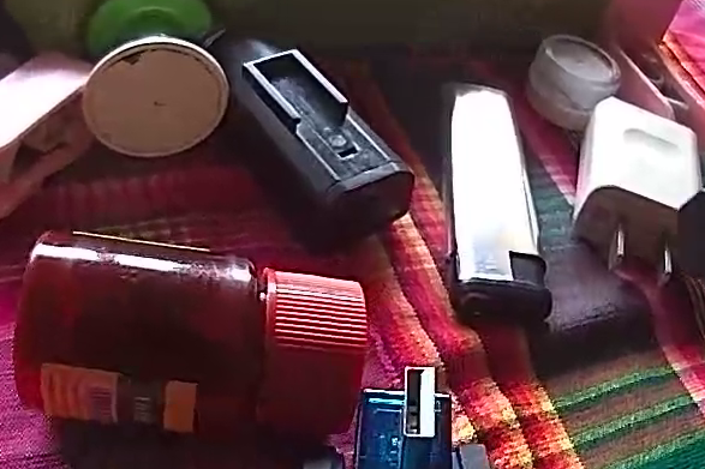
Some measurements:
Question: Ignore everything else; how wide is the brown bottle?
Answer: 3 centimetres

Question: what depth is the lighter at
Answer: 17 centimetres

Question: With the gripper opened to 6.1 centimetres, will the black case fit between the fingers? Yes or no?
Answer: yes

